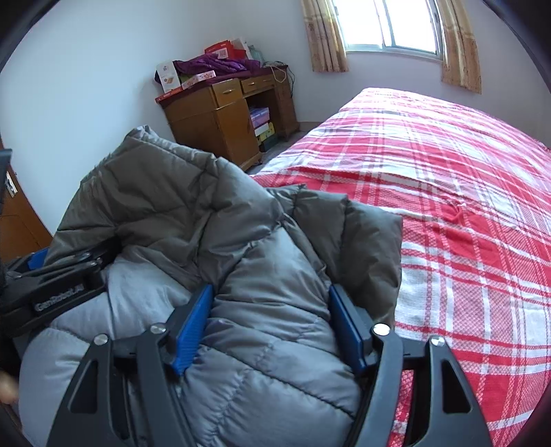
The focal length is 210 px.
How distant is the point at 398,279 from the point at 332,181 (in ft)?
0.463

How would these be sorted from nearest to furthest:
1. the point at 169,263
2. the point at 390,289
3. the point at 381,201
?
the point at 390,289 → the point at 169,263 → the point at 381,201

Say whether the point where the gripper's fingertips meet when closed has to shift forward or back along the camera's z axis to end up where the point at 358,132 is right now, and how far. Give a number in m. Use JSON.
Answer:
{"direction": "forward", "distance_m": 0.170}

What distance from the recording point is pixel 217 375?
64 millimetres

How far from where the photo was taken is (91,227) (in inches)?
5.14

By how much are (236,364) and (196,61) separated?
5.323 ft

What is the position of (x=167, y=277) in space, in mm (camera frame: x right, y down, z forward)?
(-62, 25, 118)

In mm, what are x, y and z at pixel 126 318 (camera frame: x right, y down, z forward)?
(-73, 42, 86)

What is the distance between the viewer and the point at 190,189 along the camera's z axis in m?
0.133

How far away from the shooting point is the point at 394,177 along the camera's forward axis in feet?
0.638

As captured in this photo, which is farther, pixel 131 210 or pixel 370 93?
pixel 370 93

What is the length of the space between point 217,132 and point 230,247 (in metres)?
1.320

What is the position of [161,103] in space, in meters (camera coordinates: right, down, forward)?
(-0.805, -1.002, 1.217)

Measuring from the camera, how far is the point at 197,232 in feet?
0.413

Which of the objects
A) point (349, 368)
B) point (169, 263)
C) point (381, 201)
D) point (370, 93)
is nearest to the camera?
point (349, 368)

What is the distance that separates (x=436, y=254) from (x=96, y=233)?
0.267 meters

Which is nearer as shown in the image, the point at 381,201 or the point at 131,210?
the point at 131,210

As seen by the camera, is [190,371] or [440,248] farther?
[440,248]

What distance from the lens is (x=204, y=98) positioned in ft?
3.451

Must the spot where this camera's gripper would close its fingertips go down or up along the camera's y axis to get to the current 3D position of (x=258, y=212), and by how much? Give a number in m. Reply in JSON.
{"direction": "up", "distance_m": 0.051}

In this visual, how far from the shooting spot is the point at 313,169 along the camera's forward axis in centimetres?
22.7

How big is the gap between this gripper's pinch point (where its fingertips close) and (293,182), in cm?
13.4

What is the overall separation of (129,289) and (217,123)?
1.311 m

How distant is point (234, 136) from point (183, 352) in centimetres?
142.3

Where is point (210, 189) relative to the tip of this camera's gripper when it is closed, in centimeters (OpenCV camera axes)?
(-3.8, -6.7, 0.1)

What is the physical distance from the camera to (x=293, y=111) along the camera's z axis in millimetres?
1860

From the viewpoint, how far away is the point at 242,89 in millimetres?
1214
